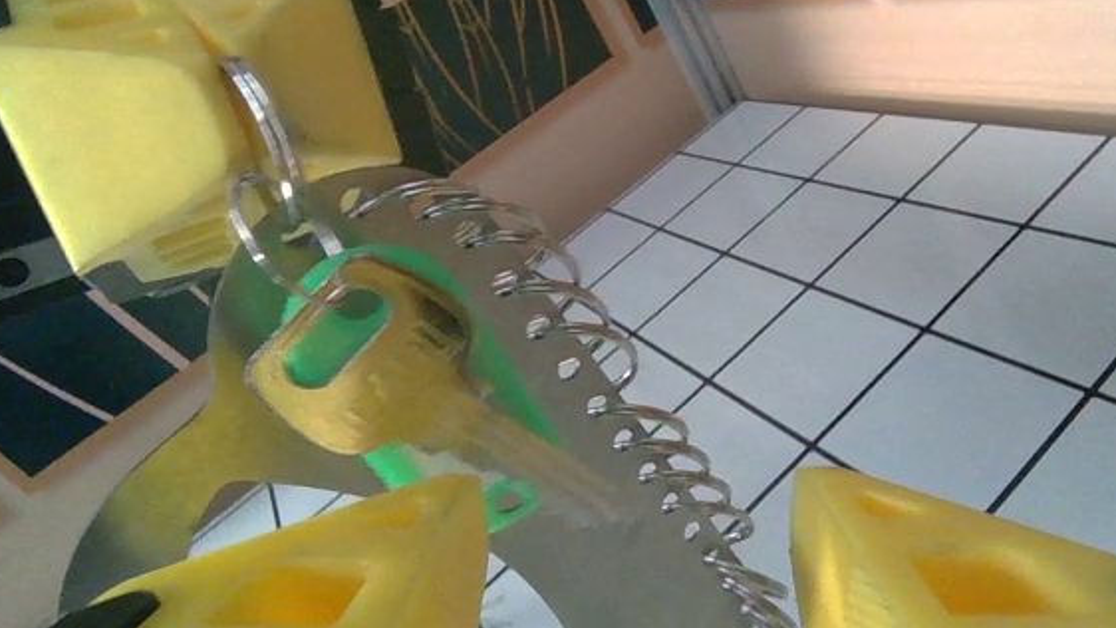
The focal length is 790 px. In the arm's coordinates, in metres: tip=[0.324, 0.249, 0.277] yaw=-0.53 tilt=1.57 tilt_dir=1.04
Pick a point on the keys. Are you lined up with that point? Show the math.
Keys: at (392, 386)
Spot straight below the gripper: below the picture
Offset right in the picture ≈ -0.029 m
Offset up in the picture ≈ 0.020 m
Picture right, in the arm's axes = (cos(yaw), sin(yaw)) = (cos(-0.53), sin(-0.53)) = (0.863, -0.506)
Picture up, in the arm's axes = (-sin(yaw), cos(yaw)) = (0.506, 0.863)
Move = offset right * picture right + offset up * picture up = -0.029 * (0.863, -0.506) + 0.020 * (0.506, 0.863) = (-0.015, 0.032) m
Target = tip + move = (0.324, 0.249) + (-0.015, 0.032) = (0.309, 0.281) m
Distance to move = sqrt((-0.015)^2 + 0.032^2) = 0.035 m
Lined up (within 0.02 m)? 0.035 >= 0.02, so no
